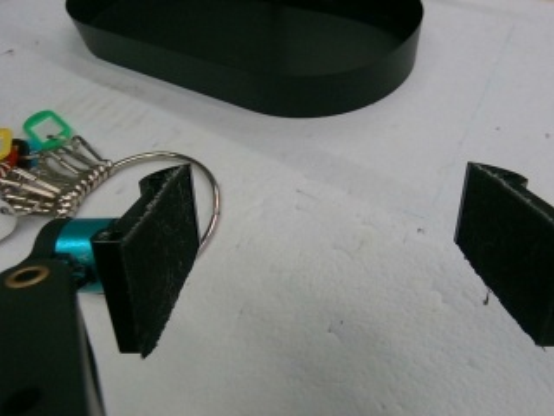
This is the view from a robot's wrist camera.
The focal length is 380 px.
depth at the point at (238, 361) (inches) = 5.8
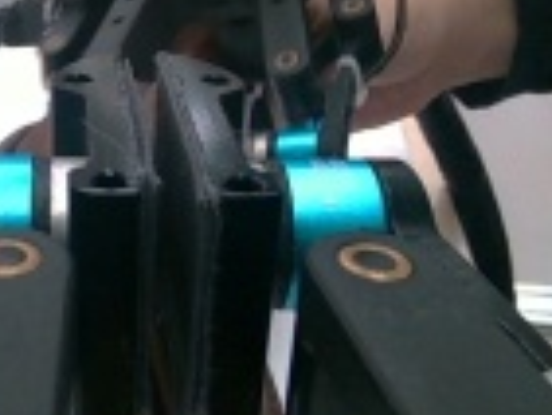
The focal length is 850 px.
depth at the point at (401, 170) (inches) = 3.8
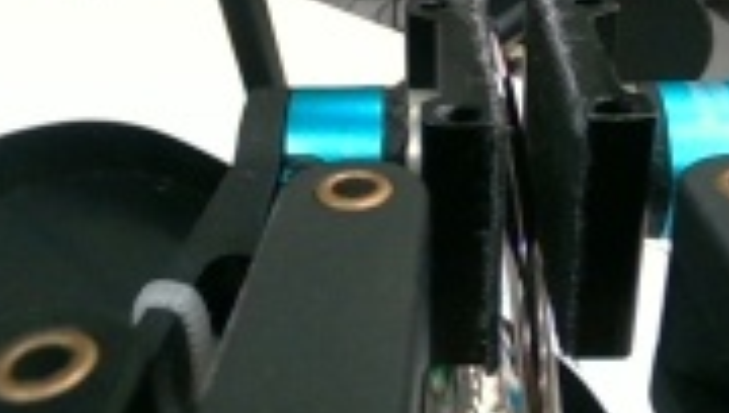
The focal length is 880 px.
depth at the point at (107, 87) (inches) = 16.4
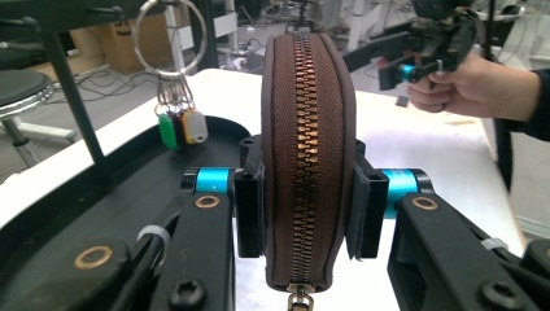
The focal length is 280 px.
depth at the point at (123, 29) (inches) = 82.8
